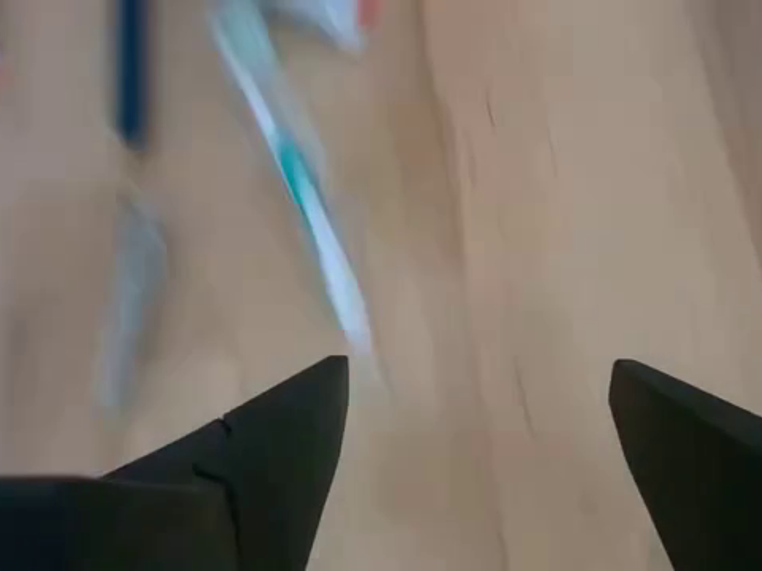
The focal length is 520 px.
How far must I push the gripper forward so the fingertips line up with the white packet at (342, 24) (mm)? roughly 156 millimetres
How far laterally do the gripper fingers have to travel to be aligned with the white packet at (342, 24) (mm)? 54 millimetres to the left
